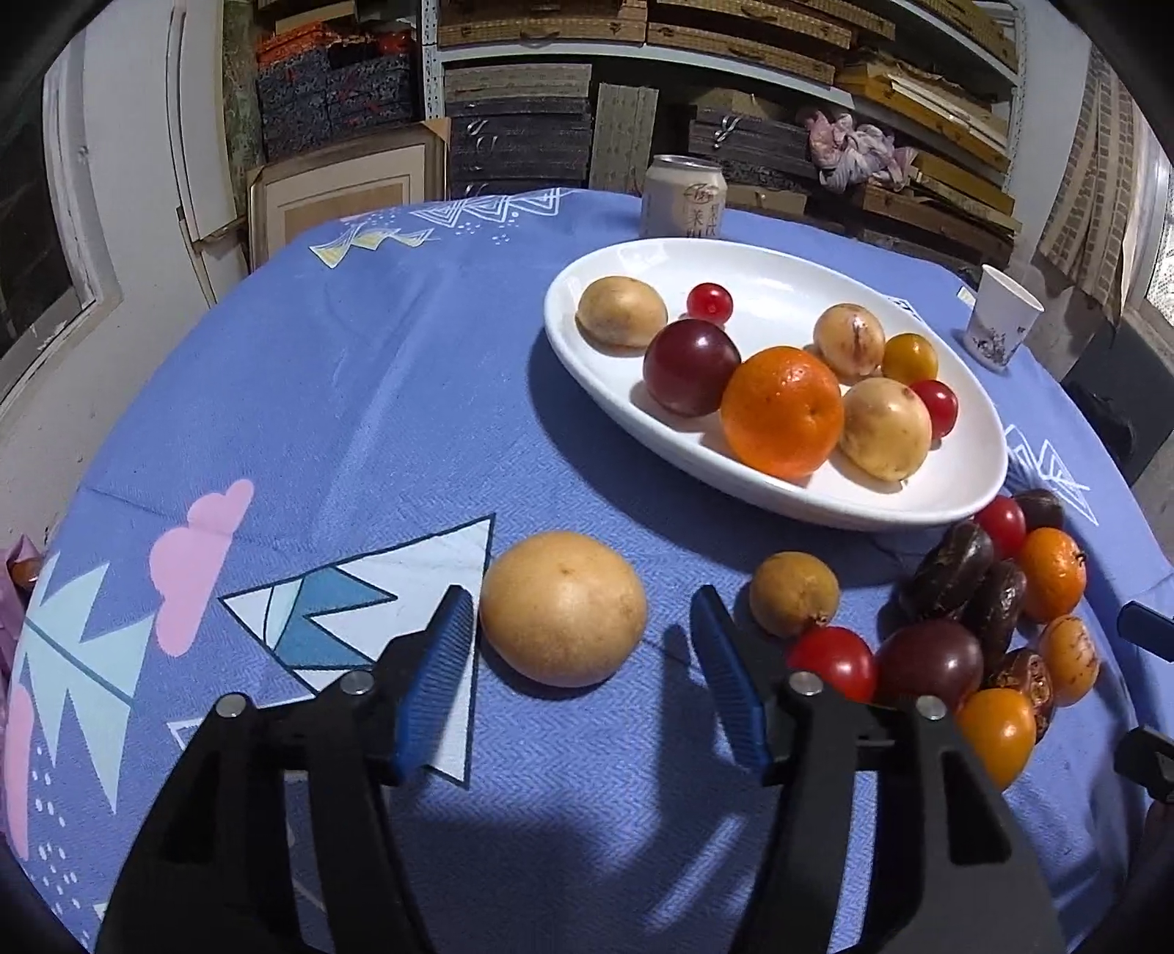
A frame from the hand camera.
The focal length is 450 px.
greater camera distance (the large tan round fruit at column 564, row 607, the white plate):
The white plate
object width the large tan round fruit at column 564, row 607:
1.7 in
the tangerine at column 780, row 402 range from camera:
5.3 in
